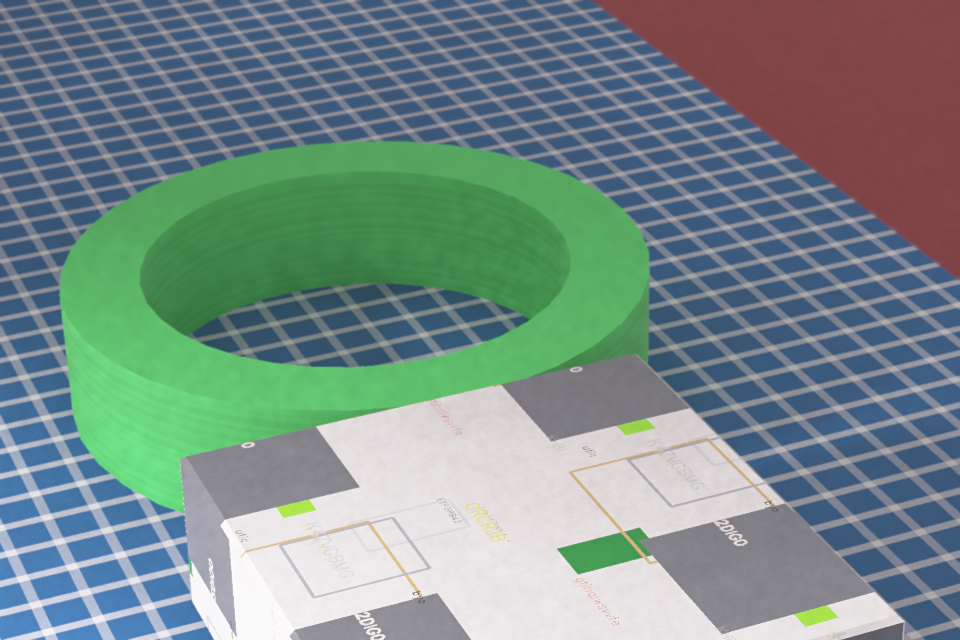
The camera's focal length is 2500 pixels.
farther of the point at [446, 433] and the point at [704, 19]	the point at [704, 19]
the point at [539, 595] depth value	13.5in
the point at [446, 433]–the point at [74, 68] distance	9.3in
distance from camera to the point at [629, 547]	13.9in
